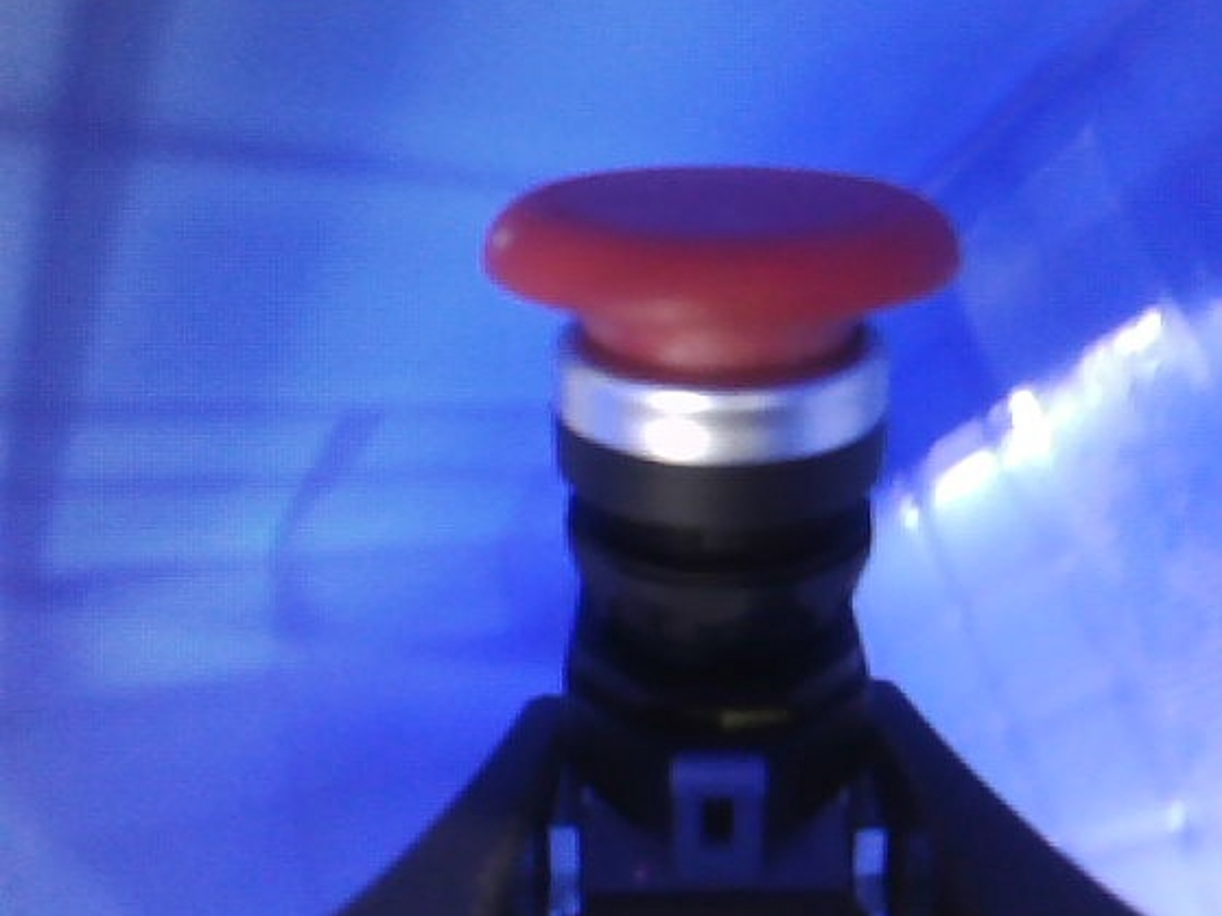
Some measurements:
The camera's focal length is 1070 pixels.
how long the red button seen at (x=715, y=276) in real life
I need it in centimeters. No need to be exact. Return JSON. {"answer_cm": 4}
